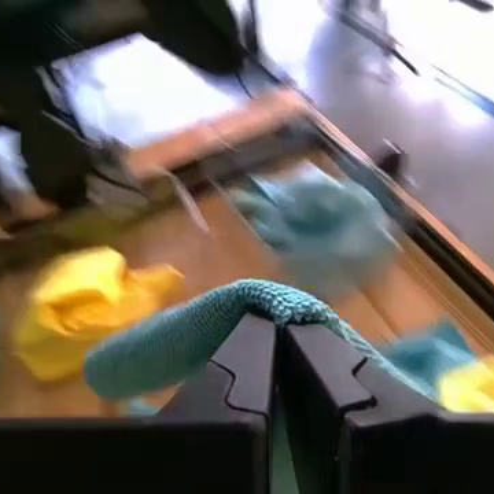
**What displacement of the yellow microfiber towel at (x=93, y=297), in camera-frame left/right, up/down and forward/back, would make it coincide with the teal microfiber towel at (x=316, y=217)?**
24.2 centimetres to the right, 8.7 centimetres up, 5.2 centimetres forward.

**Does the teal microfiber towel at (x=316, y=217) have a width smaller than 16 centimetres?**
Yes.

